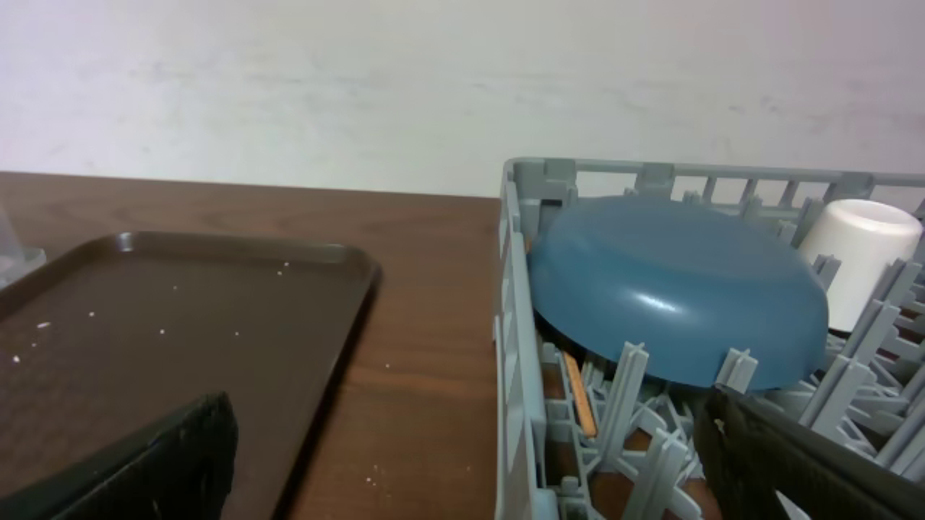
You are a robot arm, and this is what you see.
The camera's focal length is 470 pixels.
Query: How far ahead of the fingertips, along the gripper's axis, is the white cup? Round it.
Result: around 9 inches
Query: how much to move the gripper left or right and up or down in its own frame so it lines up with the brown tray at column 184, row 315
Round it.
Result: left: 9 inches, then down: 5 inches
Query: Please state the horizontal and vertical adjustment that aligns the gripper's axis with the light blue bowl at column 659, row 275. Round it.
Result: right: 4 inches, then down: 2 inches
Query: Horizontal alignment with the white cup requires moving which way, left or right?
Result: right
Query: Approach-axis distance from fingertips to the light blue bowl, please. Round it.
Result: around 7 inches
